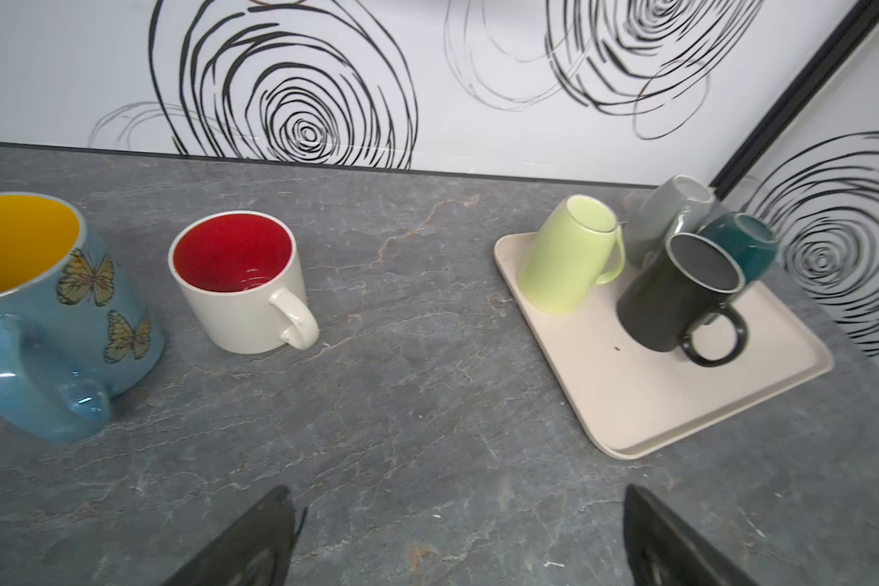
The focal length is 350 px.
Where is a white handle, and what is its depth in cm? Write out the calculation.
Location: (301, 333)
Opposite edges: (274, 292), (309, 346)
Size in the image = √((309 − 274)² + (346 − 292)²) = 64 px
True size ≈ 4.7 cm
Distance = focal length × true size ÷ size in the image = 350 × 4.7 ÷ 64 = 25.7 cm
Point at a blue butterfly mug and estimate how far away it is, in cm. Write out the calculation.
Location: (60, 333)
Opposite edges: (62, 200), (62, 441)
Size in the image = 441 − 200 = 241 px
True size ≈ 13.6 cm
Distance = focal length × true size ÷ size in the image = 350 × 13.6 ÷ 241 = 19.8 cm
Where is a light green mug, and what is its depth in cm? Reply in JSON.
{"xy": [577, 239], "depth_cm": 33.9}
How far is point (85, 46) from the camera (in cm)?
38.1
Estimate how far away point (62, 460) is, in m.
0.236
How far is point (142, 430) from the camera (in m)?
0.256
